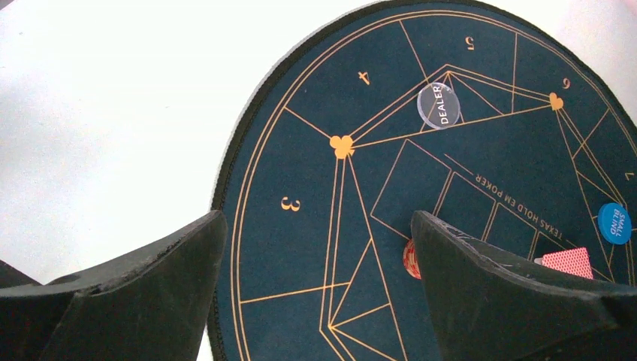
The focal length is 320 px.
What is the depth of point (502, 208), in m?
0.347
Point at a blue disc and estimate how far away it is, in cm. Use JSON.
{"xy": [614, 219], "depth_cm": 39.0}
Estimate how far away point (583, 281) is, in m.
0.073
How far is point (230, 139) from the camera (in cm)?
27.3
